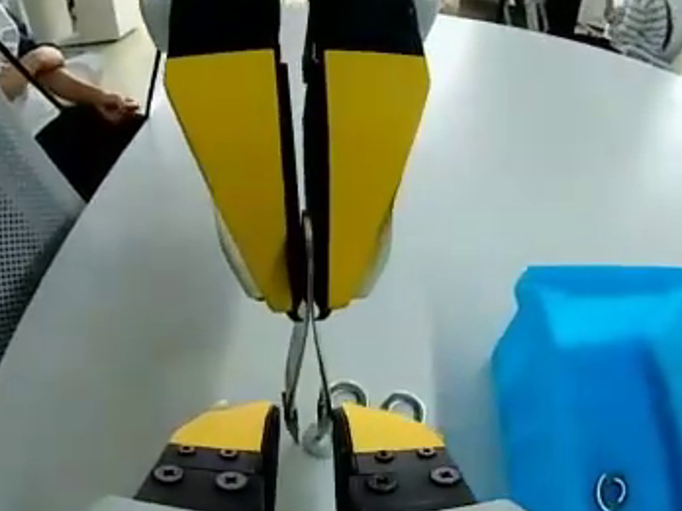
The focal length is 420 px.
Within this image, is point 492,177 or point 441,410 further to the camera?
point 492,177

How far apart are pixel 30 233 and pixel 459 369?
25.5 cm

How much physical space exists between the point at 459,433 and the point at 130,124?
0.737 metres

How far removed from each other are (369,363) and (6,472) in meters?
0.174

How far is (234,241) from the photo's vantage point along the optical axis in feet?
0.220

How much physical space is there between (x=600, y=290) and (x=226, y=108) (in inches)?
6.61

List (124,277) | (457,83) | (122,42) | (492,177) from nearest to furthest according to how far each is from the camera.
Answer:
(124,277) → (492,177) → (457,83) → (122,42)

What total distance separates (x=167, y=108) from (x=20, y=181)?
16.3 cm

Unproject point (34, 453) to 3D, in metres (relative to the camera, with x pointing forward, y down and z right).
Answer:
(0.127, 0.090, -0.129)

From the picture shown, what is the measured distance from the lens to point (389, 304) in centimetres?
20.2

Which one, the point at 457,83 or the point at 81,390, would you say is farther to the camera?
the point at 457,83

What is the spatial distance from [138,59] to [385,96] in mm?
2874

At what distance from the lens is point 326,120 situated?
0.069 metres

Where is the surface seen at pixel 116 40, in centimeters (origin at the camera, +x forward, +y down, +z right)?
(263.0, -170.7, -178.3)

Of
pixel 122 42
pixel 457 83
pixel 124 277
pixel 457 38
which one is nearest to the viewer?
pixel 124 277

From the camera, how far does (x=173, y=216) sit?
233 millimetres

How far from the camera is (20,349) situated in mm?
160

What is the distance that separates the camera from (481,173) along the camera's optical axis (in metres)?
0.282

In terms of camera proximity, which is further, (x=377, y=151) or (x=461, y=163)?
(x=461, y=163)

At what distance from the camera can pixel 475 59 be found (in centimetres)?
45.0

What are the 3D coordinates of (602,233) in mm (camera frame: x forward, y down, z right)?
(246, -11, 182)

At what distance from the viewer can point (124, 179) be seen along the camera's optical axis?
0.838 ft

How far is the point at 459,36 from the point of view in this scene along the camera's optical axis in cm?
51.6
